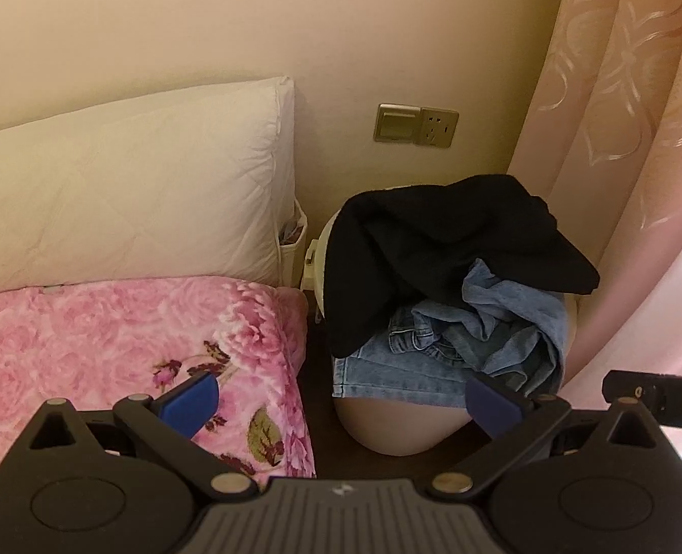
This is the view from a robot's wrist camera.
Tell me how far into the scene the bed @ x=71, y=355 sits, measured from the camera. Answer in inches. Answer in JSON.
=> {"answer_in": 18.3}
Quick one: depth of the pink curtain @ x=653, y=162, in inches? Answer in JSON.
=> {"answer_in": 14.1}
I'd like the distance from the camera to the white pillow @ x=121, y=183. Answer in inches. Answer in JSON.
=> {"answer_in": 18.6}
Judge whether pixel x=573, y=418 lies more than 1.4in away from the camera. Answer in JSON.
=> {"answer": true}
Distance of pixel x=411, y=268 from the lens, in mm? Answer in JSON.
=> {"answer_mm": 442}
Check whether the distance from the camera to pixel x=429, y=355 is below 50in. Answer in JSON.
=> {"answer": true}
